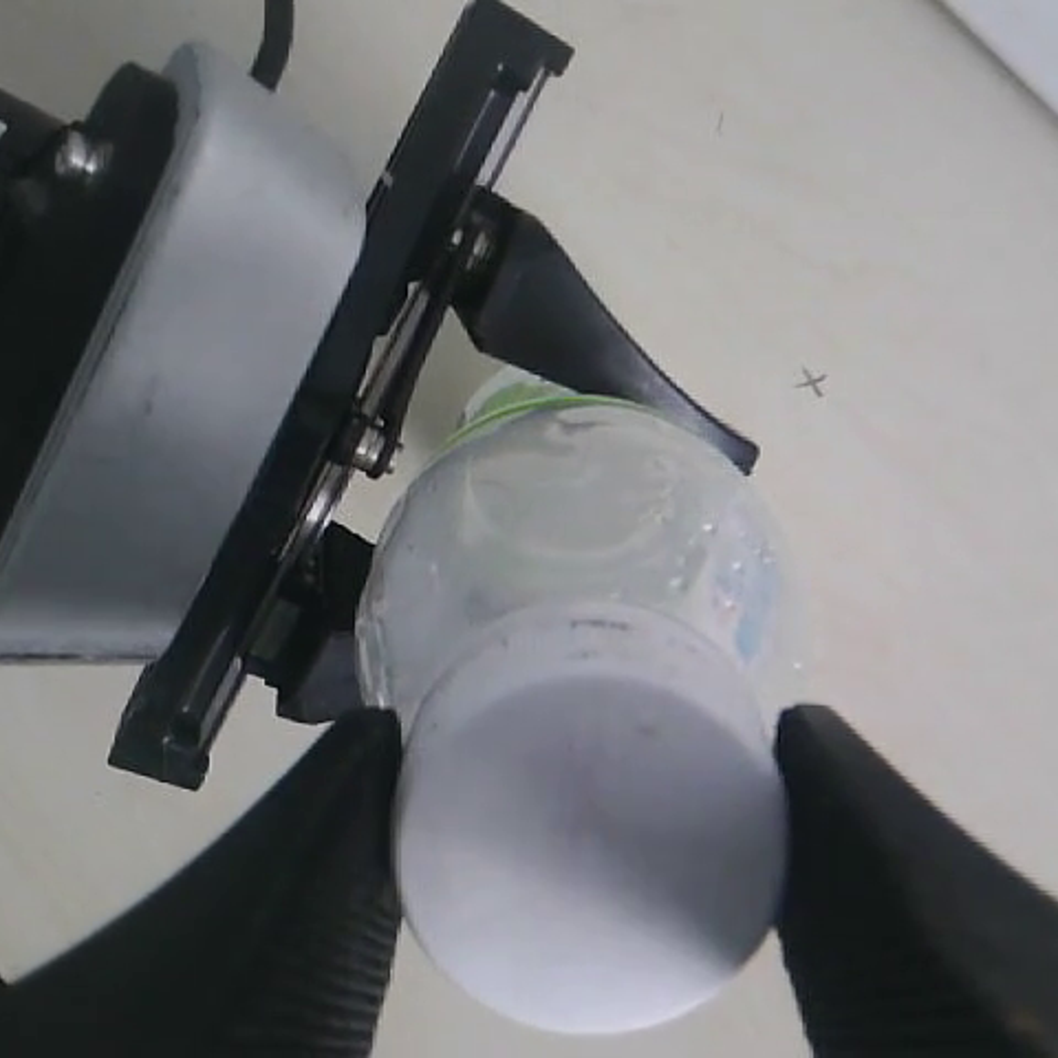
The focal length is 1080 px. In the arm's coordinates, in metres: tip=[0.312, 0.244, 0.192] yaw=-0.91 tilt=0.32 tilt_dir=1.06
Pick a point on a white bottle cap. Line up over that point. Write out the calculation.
White bottle cap: pixel (594, 810)
Where the gripper would land: (593, 791)
Offset right in the image ≈ 0.001 m
Offset up in the image ≈ 0.003 m
Image right, in the arm's axes = (cos(yaw), sin(yaw)) = (cos(-0.91), sin(-0.91)) = (0.614, -0.790)
Image up, in the arm's axes = (-sin(yaw), cos(yaw)) = (0.790, 0.614)
Move = offset right · image right + offset up · image up = 0.001 · (0.614, -0.790) + 0.003 · (0.790, 0.614) = (0.003, 0.001) m
Target = tip + move = (0.312, 0.244) + (0.003, 0.001) = (0.315, 0.245) m
Distance to move = √(0.003² + 0.001²) = 0.003 m
Already lined up (within 0.02 m)? 0.003 < 0.02, so yes
